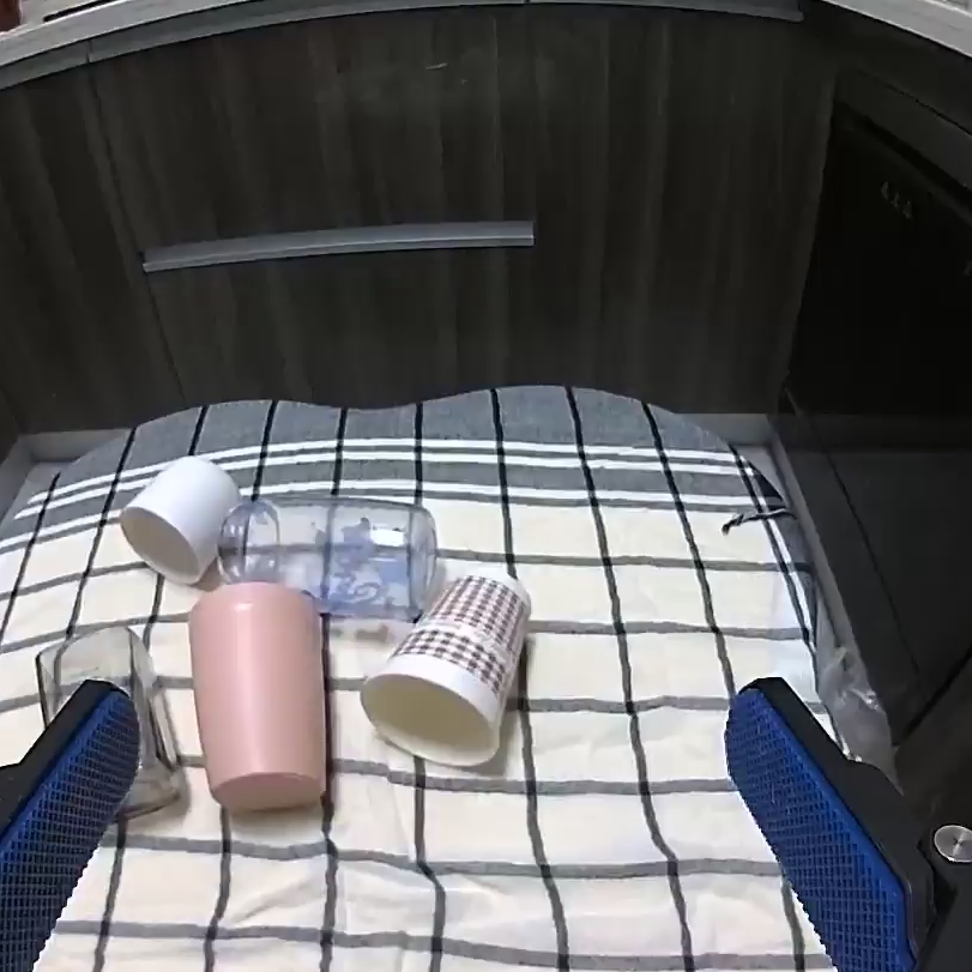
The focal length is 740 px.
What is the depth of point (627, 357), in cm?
113.6
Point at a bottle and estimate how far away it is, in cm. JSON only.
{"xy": [357, 555], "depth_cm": 43.1}
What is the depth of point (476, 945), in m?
0.299
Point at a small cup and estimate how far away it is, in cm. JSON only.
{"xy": [170, 523], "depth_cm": 44.4}
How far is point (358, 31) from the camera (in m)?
0.819
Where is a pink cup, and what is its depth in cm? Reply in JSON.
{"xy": [251, 637], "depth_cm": 36.8}
